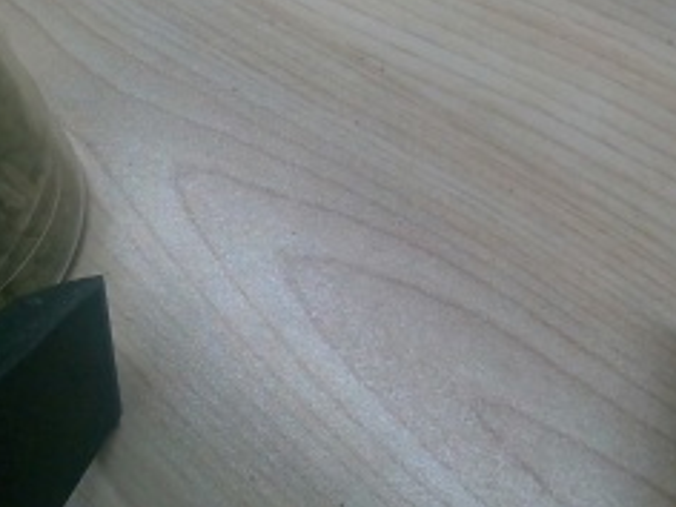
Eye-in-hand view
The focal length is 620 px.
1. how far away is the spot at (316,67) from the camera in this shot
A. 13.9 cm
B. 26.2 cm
A. 13.9 cm
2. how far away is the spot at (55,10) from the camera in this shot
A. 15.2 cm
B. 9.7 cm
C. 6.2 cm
A. 15.2 cm
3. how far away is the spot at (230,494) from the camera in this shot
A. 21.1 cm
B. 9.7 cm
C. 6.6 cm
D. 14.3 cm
B. 9.7 cm
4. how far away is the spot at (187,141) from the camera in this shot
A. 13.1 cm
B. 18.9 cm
A. 13.1 cm
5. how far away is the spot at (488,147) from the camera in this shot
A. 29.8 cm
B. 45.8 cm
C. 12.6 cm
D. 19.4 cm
C. 12.6 cm
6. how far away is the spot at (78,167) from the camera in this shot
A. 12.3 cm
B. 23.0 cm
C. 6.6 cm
A. 12.3 cm
